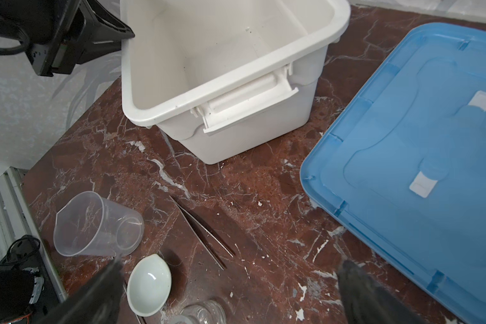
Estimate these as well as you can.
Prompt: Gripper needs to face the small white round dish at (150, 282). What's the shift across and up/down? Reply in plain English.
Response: To center the small white round dish at (150, 282) on the tool axis, the gripper moves 4.2 inches to the left and 8.1 inches down.

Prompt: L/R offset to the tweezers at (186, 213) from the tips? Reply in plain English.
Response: Measured left/right from the fingertips, the tweezers at (186, 213) sit 2.5 inches to the left.

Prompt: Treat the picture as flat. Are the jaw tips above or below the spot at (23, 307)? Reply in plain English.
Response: In the picture, the jaw tips are above the spot at (23, 307).

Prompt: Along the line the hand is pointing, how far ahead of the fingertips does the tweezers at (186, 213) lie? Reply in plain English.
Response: Along the gripper's pointing direction, the tweezers at (186, 213) lie ahead of the fingertips by 7.9 inches.

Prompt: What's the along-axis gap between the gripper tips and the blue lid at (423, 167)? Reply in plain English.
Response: The axial distance from the jaws to the blue lid at (423, 167) is 6.5 inches.

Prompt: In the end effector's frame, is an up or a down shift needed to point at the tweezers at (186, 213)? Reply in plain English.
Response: In the gripper's own frame, the vertical direction toward the tweezers at (186, 213) is down.

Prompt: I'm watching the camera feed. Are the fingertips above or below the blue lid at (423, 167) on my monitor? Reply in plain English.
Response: The fingertips appear below the blue lid at (423, 167) in the camera image.

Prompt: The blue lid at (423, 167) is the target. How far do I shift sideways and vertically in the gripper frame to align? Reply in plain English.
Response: Aligning the claw with the blue lid at (423, 167) in the end effector's frame takes 9.7 inches to the right and 2.1 inches down.

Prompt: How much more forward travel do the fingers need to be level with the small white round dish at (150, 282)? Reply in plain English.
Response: In the gripper's forward direction, the gap from the tips to the small white round dish at (150, 282) measures 5.0 inches.

